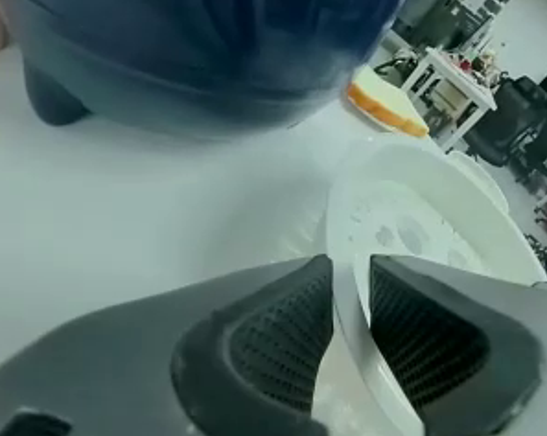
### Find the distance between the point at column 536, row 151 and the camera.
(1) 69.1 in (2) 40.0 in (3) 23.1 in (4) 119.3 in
4

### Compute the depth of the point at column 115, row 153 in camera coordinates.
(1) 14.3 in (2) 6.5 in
2

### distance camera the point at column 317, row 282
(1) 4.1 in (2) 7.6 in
1

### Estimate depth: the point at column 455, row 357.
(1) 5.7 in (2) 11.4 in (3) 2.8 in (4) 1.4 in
3

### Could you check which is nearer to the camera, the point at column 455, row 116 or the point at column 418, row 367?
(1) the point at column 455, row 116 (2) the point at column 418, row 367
2

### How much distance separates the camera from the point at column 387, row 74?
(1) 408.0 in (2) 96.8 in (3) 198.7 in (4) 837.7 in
2

